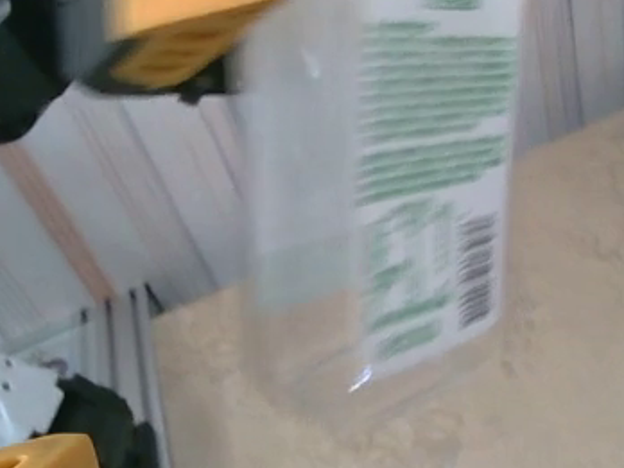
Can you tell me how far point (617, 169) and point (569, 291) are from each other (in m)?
0.193

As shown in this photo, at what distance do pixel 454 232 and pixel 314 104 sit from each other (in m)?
0.043

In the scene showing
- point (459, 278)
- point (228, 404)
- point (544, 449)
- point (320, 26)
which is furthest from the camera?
point (228, 404)

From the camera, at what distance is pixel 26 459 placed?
3.40 inches

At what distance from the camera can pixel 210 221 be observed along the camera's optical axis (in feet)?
2.765

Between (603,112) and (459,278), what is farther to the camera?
(603,112)

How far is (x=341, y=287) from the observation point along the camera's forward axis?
15.1 cm

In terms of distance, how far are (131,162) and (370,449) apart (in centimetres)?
39.9

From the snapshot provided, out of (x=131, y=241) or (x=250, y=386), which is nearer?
(x=250, y=386)

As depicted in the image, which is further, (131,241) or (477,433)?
(131,241)

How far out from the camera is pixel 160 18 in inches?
5.86

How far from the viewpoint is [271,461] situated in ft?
1.997

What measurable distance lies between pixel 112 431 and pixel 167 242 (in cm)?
34.0

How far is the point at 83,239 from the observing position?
0.811 m

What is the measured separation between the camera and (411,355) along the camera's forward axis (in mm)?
161

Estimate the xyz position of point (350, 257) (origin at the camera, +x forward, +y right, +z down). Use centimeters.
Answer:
(14.9, 0.8, 0.5)

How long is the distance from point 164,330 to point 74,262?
0.135 metres

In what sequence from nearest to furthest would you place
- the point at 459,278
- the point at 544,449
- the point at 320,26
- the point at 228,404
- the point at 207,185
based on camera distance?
1. the point at 320,26
2. the point at 459,278
3. the point at 544,449
4. the point at 228,404
5. the point at 207,185

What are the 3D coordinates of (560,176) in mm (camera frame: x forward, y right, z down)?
(776, 282, -65)

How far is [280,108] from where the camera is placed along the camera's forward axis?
14.9 centimetres

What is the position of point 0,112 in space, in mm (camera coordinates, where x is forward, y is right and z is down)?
(301, -127, -50)

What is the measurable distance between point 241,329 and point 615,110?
57.3 cm

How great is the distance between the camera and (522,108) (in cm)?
87.4
